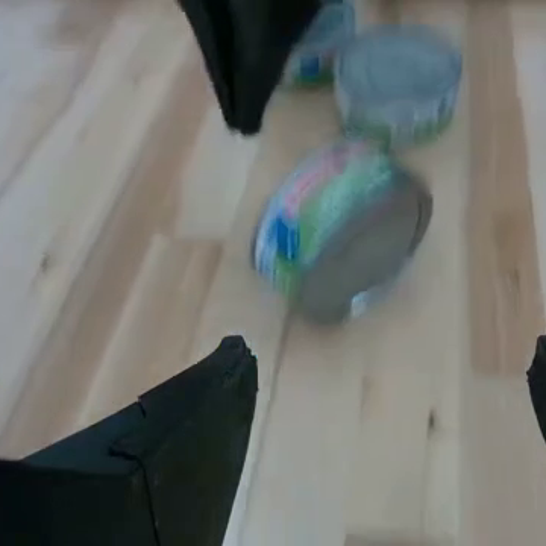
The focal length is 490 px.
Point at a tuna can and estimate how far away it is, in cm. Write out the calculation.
Location: (345, 222)
Edges: (287, 294), (395, 164)
Span in the image = √((395 − 287)² + (294 − 164)²) = 169 px
Physical span ≈ 7.4 cm
Depth = focal length × physical span / span in the image = 490 × 7.4 / 169 = 21.5 cm
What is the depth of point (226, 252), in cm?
28.7
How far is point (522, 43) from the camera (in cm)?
39.5
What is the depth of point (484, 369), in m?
0.241
